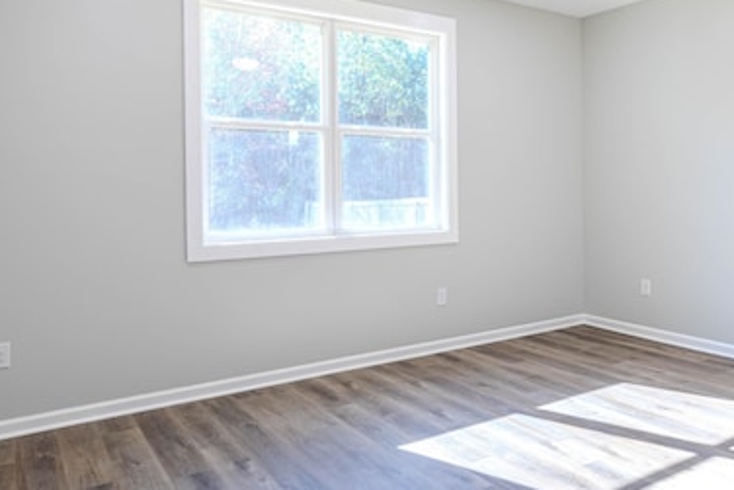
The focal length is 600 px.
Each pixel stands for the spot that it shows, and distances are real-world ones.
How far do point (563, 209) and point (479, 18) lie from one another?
1.77m

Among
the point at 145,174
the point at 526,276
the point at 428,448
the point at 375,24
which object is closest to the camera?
the point at 428,448

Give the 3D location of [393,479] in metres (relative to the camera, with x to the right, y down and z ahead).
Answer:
(0.12, 0.95, 2.57)

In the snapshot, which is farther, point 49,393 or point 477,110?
point 477,110

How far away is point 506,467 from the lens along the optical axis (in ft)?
8.55

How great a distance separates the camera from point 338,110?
398cm

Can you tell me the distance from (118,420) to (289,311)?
3.51 feet

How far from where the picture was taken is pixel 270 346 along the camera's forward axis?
3819 mm

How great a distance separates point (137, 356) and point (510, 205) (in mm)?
2842

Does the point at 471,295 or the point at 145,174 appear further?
the point at 471,295

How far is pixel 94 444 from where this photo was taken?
307 centimetres

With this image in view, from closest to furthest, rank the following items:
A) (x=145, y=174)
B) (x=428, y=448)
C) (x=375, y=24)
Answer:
(x=428, y=448)
(x=145, y=174)
(x=375, y=24)

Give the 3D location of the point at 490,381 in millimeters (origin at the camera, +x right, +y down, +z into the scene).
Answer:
(780, 834, 3729)

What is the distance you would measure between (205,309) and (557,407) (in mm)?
2051

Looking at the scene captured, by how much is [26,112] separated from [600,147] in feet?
13.4

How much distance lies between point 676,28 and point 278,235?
10.8 feet

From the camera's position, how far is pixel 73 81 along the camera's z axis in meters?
3.19

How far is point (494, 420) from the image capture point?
3.12 meters

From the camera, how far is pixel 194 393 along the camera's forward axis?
360 cm

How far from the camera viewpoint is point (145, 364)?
137 inches

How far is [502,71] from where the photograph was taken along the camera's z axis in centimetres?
457

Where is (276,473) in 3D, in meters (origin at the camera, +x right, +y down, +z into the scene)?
(-0.37, 0.95, 2.68)
